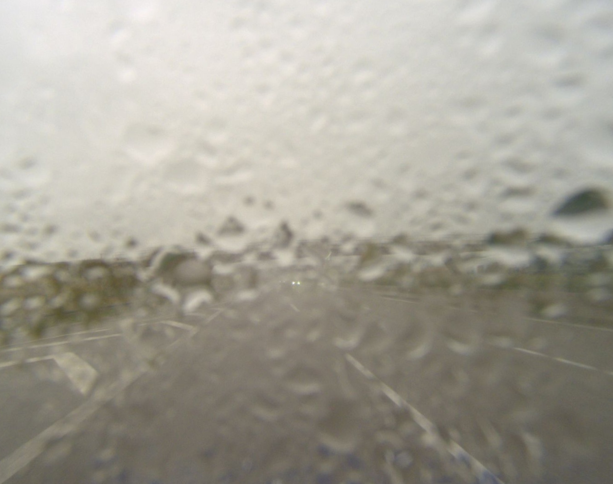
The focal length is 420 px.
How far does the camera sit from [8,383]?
269 inches

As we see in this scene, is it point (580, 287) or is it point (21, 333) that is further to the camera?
point (21, 333)

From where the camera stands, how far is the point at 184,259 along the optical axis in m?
70.2

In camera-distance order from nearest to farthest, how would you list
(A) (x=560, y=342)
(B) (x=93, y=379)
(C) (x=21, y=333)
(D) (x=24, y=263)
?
(B) (x=93, y=379), (A) (x=560, y=342), (C) (x=21, y=333), (D) (x=24, y=263)

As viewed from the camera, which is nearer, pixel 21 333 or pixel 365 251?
pixel 21 333

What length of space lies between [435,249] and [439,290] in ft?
167

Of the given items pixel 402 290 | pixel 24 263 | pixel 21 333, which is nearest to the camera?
pixel 21 333

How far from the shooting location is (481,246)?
74867mm

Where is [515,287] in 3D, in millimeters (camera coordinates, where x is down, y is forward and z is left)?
(1936, 18265, -8468)

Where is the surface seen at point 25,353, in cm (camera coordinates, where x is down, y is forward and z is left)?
(295, 1022, 754)

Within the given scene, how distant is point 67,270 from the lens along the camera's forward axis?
63.0 metres

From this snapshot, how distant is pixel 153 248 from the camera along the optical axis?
68818mm

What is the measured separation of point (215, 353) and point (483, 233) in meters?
71.6

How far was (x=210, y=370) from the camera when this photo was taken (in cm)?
774

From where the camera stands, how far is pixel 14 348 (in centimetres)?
1150

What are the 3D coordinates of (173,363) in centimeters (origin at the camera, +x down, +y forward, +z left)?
(253, 828, 281)

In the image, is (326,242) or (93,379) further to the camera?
(326,242)

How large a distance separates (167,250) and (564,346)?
7286cm

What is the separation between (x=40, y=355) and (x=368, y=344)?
8.32 m

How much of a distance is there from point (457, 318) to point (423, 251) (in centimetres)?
5955

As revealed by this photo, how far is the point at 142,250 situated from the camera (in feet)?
225

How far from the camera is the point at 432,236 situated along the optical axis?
73.1 m

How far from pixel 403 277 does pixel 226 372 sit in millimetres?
28493
